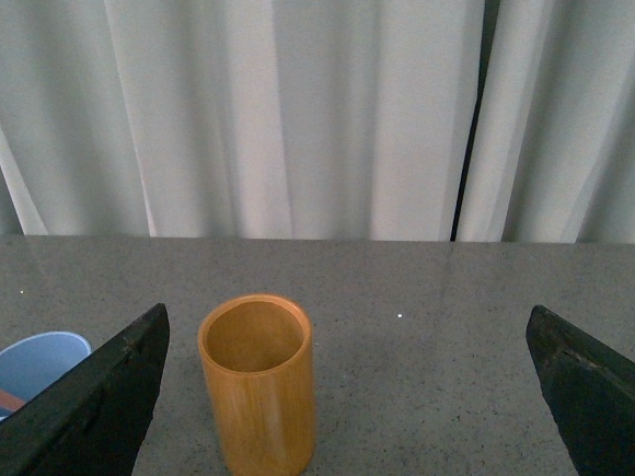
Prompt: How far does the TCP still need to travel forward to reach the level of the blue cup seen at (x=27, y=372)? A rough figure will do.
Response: 15 cm

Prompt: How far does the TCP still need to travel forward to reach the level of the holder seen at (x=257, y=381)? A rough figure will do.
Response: 11 cm

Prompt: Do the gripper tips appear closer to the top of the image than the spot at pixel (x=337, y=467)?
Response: yes

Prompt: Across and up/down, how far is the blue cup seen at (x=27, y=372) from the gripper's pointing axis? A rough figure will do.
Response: 22 cm left, then 20 cm down

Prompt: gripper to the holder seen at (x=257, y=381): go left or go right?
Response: left

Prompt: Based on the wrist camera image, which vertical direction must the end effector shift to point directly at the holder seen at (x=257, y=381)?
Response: down

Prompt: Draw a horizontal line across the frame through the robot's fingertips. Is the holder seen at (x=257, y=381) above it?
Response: no

